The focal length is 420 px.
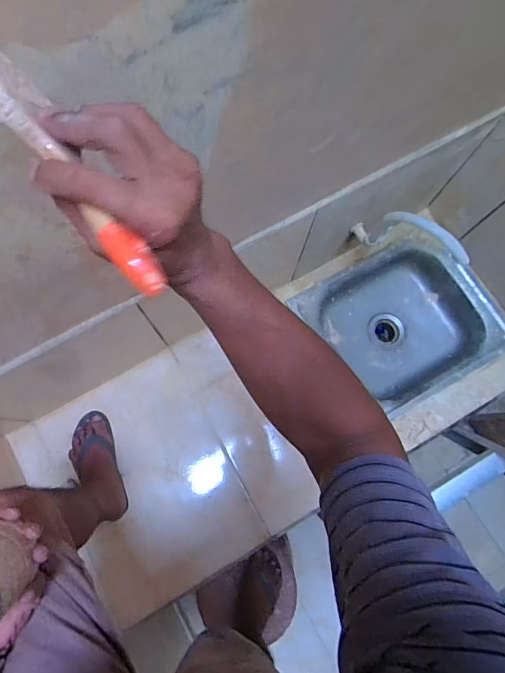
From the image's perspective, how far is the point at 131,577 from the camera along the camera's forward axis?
3.367 ft

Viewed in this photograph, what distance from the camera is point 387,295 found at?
131.6 centimetres

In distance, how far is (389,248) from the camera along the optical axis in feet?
4.102

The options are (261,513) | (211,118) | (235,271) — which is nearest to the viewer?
(235,271)

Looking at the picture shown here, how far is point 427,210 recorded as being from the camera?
1247mm

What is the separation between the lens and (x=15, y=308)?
612 mm

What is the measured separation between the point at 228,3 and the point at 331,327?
0.997 meters

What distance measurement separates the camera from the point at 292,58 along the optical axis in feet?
1.449

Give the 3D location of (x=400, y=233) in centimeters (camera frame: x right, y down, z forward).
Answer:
(42.1, -29.8, 122.8)

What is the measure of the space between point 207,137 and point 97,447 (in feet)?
2.730

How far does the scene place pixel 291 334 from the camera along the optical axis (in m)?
0.358

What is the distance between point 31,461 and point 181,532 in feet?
1.359

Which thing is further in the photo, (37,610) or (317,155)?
(317,155)

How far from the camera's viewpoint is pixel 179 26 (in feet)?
1.100

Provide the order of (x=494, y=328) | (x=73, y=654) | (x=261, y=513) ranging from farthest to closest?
1. (x=494, y=328)
2. (x=261, y=513)
3. (x=73, y=654)

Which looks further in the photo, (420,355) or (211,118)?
(420,355)

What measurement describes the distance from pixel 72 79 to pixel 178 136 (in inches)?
5.57

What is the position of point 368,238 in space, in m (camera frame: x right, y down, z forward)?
(0.278, -0.239, 1.030)

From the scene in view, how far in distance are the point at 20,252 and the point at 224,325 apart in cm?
30.2

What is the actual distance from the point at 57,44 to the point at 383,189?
0.760 m

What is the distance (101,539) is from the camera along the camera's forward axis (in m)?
1.027

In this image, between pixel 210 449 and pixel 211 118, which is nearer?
pixel 211 118

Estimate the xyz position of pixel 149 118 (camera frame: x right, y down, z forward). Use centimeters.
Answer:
(-6.4, -13.6, 25.4)
